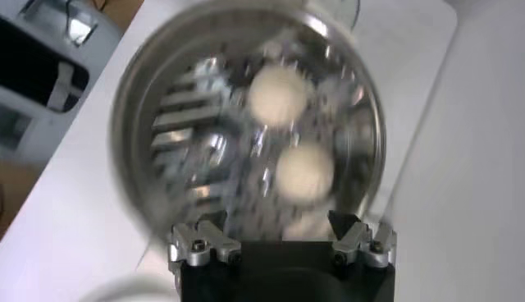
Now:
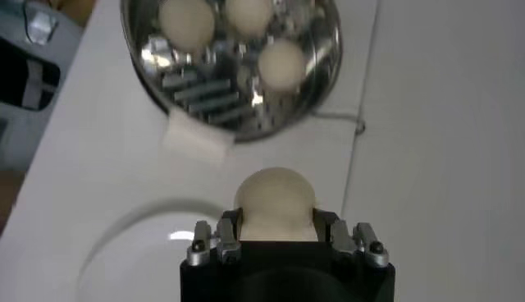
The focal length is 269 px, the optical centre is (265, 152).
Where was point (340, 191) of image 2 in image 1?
hidden
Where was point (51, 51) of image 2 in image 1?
[84, 54]
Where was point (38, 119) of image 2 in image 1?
[60, 120]
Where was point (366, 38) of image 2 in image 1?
[414, 112]
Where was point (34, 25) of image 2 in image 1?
[73, 24]
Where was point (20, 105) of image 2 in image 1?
[46, 105]
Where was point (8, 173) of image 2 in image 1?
[25, 168]
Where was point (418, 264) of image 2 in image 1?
out of view
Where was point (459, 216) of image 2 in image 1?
out of view
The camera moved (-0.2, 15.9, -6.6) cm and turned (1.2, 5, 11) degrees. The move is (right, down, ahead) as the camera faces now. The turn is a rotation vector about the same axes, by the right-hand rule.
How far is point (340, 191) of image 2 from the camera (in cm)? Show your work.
Match in image 1: hidden, so can't triangulate
Depth by eye ~ 61.7 cm
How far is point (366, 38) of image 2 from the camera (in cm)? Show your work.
Match in image 1: (414, 112)
Lens distortion: small
With the camera's turn undone = (414, 112) rotated by (-1.2, -5, -11) degrees = (375, 95)
Shift in y = 95 - 38 = 57 px
Pixels from centre = 95 - 152 = -57 px
Depth = (focal length * move down - pixels from centre * move ahead) / shift = (269 * 15.9 - (-57) * (-6.6)) / 57 = (4277.1 - 376.2) / 57 = 3900.9 / 57 = 68.4 cm
